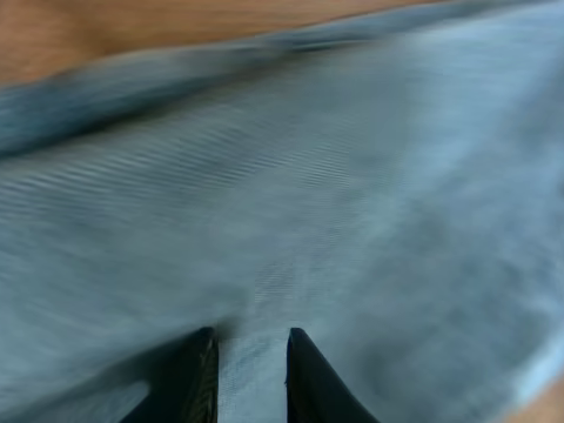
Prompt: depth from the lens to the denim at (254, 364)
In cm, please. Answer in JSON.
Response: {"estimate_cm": 15}

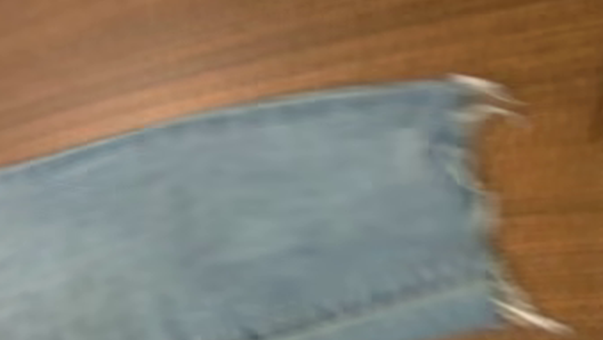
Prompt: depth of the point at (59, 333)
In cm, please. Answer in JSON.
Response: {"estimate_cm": 38}

